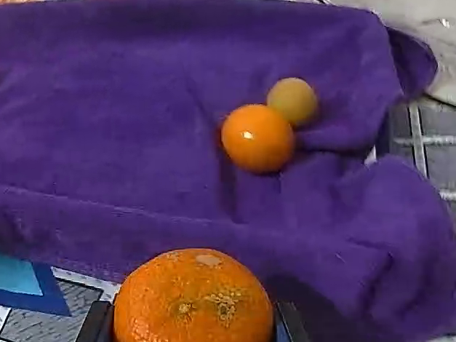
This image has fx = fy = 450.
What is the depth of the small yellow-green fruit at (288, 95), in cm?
22.5
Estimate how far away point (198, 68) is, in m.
0.282
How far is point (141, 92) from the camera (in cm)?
26.9
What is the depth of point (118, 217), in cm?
15.9
